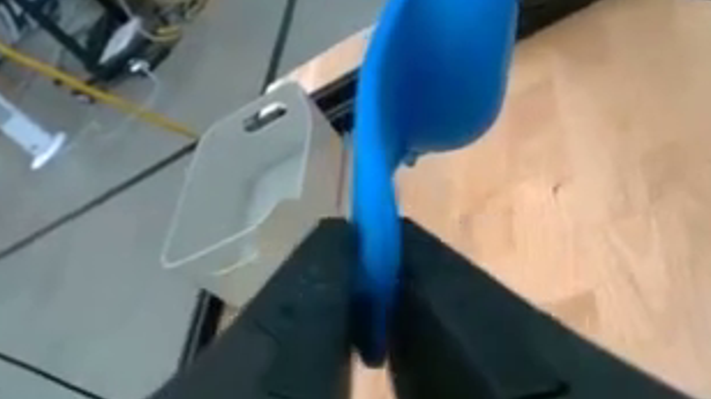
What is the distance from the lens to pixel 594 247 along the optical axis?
0.483 metres

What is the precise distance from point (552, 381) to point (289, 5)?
366.3 centimetres

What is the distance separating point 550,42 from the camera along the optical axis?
2.099 feet

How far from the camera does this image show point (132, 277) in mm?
2819

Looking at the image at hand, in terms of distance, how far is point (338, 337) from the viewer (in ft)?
0.237

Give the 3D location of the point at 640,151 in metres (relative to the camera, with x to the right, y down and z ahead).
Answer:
(0.187, -0.033, 0.508)

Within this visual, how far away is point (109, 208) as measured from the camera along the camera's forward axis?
3397mm

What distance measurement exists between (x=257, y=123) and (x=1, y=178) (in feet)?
15.458

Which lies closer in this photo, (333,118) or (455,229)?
(455,229)

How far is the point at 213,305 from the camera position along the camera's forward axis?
0.695 m

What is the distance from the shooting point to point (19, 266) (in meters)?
3.640

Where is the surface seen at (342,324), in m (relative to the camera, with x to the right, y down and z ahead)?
(-0.001, 0.012, 0.075)

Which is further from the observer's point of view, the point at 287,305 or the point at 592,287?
the point at 592,287

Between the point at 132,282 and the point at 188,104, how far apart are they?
111.9 cm

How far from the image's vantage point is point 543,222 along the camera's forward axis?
0.522m

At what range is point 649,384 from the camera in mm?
64

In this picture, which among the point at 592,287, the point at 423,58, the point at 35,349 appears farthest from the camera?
the point at 35,349

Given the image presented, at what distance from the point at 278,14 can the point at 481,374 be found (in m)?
3.648

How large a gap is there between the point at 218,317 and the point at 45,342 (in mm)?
2550

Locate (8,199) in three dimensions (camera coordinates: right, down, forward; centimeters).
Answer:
(-213.1, 0.3, 444.8)

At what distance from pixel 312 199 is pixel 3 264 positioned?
3.646 m

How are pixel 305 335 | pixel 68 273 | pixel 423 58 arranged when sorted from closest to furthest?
pixel 305 335
pixel 423 58
pixel 68 273

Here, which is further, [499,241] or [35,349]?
[35,349]
